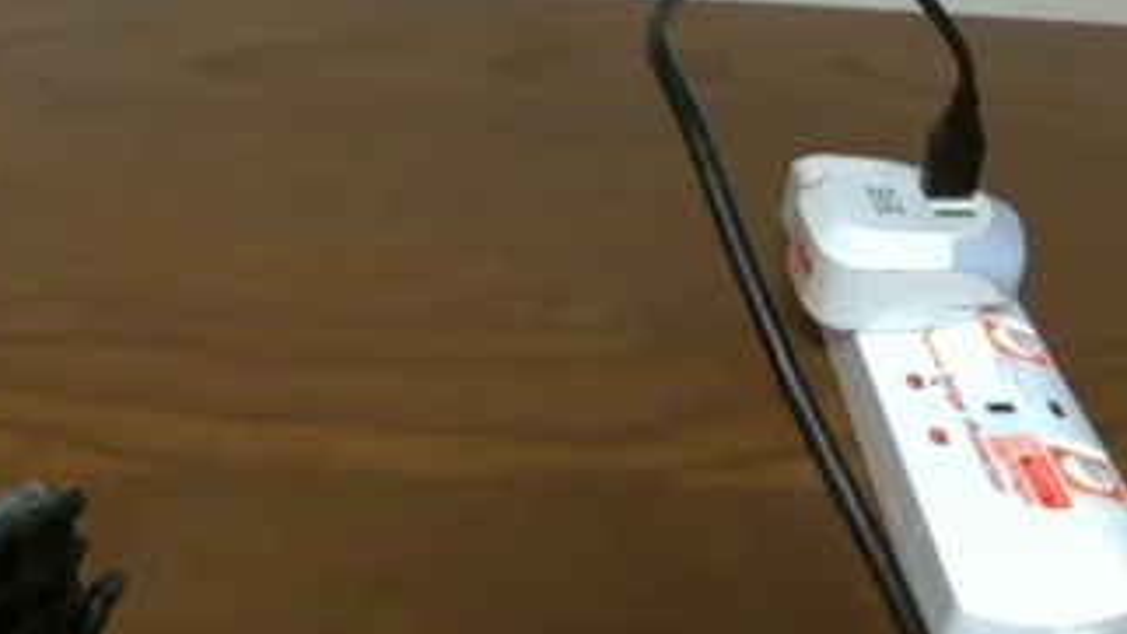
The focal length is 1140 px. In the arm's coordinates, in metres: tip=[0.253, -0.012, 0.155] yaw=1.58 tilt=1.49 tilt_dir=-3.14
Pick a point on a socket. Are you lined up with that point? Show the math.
Socket: pixel (995, 464)
Where the gripper would land if it went straight down: below the image
Error right in the image: about 0.110 m
Error up in the image: about 0.161 m
Image right, in the arm's axes = (cos(yaw), sin(yaw)) = (cos(1.58), sin(1.58)) = (-0.009, 1.000)
Image up, in the arm's axes = (-sin(yaw), cos(yaw)) = (-1.000, -0.009)
Move = error right * image right + error up * image up = 0.110 * (-0.009, 1.000) + 0.161 * (-1.000, -0.009) = (-0.162, 0.109) m
Goal = tip + move = (0.253, -0.012) + (-0.162, 0.109) = (0.091, 0.097) m
Distance to move = sqrt((-0.162)^2 + 0.109^2) = 0.195 m
Lined up (within 0.02 m)? 0.195 >= 0.02, so no
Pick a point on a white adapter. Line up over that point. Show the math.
White adapter: pixel (887, 229)
Where the gripper would land if it went straight down: below the image
Error right in the image: about 0.089 m
Error up in the image: about 0.230 m
Image right, in the arm's axes = (cos(yaw), sin(yaw)) = (cos(1.58), sin(1.58)) = (-0.009, 1.000)
Image up, in the arm's axes = (-sin(yaw), cos(yaw)) = (-1.000, -0.009)
Move = error right * image right + error up * image up = 0.089 * (-0.009, 1.000) + 0.230 * (-1.000, -0.009) = (-0.231, 0.087) m
Goal = tip + move = (0.253, -0.012) + (-0.231, 0.087) = (0.022, 0.075) m
Distance to move = sqrt((-0.231)^2 + 0.087^2) = 0.247 m
Lined up already (within 0.02 m)? 0.247 >= 0.02, so no
